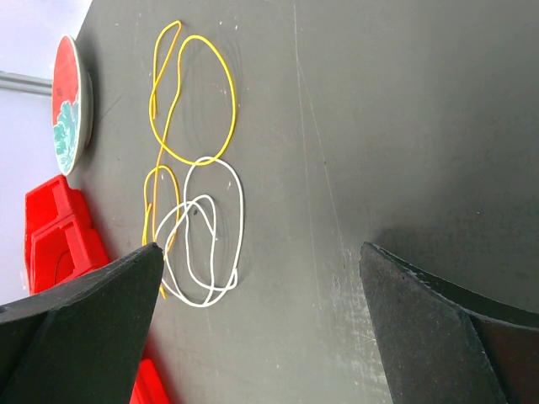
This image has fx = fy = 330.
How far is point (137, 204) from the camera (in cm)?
37.0
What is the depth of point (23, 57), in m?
0.664
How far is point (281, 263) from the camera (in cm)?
19.6
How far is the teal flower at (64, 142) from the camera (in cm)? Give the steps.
Actual size ≈ 12.7 cm
Opposite edges: (62, 172), (67, 101)
Size in pixels = sqrt((67 - 62)^2 + (172 - 101)^2) = 71 px
Depth = focal length * actual size / size in pixels = 330 * 12.7 / 71 = 59.0 cm
